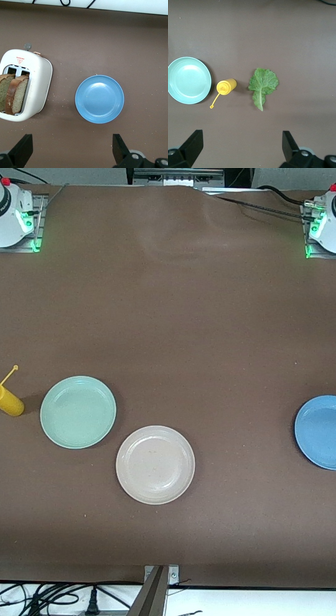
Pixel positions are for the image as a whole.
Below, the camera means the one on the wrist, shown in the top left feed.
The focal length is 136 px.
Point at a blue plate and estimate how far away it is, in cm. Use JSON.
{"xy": [99, 99], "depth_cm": 56.1}
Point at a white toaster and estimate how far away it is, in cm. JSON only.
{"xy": [40, 78], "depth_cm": 42.3}
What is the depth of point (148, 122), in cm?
57.6
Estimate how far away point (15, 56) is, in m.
0.40
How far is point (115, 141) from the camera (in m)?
0.14
